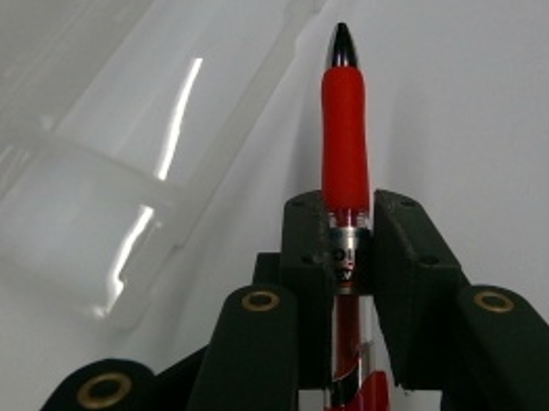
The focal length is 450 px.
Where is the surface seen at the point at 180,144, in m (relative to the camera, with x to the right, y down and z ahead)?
(-0.033, -0.022, 0.164)

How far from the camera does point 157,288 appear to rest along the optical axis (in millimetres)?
145

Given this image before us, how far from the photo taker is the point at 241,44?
179 mm

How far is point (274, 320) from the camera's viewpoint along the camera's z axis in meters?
0.07

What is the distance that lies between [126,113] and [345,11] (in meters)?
0.10

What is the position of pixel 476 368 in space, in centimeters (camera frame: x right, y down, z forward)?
(2.7, 2.2, 5.9)

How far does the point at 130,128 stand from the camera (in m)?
0.17

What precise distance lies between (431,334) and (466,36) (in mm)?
138

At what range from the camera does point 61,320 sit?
145 millimetres

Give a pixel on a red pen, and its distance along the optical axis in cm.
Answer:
(343, 140), 9.4 cm

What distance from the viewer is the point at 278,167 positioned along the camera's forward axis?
156 millimetres

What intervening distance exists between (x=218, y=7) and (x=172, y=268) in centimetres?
11.1

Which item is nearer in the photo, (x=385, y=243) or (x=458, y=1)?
(x=385, y=243)

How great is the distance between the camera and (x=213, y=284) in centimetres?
14.3

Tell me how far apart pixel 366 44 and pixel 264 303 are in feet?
0.43

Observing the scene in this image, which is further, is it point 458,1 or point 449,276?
point 458,1

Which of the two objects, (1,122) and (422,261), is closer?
(422,261)

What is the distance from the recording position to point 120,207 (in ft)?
0.52
